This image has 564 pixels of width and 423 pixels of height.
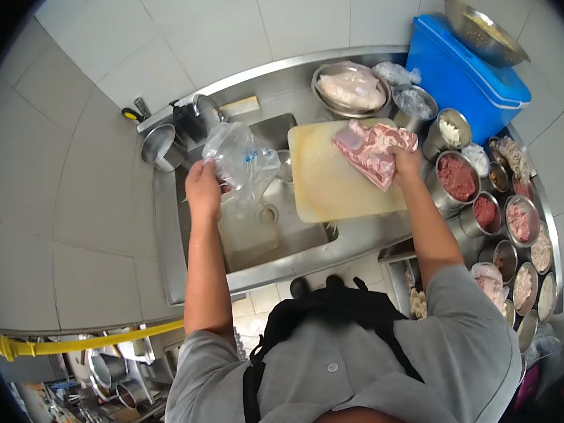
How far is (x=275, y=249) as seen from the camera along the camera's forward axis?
0.951 m

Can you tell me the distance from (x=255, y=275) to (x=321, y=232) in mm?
416

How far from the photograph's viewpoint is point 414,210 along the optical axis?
1.298ft

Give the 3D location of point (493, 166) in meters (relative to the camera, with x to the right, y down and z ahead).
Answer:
(0.792, -0.185, 0.507)

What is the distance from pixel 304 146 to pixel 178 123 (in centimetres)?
49.8

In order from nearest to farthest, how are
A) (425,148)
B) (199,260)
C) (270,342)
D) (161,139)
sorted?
(270,342), (199,260), (425,148), (161,139)

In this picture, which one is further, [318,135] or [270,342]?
[318,135]

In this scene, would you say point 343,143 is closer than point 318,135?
Yes

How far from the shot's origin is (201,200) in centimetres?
34.0

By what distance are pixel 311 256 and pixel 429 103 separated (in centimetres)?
69.9

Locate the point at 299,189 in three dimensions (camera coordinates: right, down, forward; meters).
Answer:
(0.053, -0.065, 0.636)

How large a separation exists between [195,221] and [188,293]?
0.126m

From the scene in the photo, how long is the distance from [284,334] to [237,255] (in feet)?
2.328

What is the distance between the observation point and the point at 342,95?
0.526 meters

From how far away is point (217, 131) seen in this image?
407 millimetres

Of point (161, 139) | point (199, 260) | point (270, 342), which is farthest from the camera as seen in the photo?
point (161, 139)

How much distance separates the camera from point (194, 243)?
1.108 feet

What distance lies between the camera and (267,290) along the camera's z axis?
1319 mm

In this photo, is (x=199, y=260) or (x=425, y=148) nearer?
(x=199, y=260)

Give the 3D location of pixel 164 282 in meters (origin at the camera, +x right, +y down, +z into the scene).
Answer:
(-0.411, 0.238, 0.641)

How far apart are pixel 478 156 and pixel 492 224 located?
0.230 m

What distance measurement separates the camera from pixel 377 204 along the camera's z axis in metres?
0.593

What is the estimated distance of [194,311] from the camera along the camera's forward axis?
1.052 ft
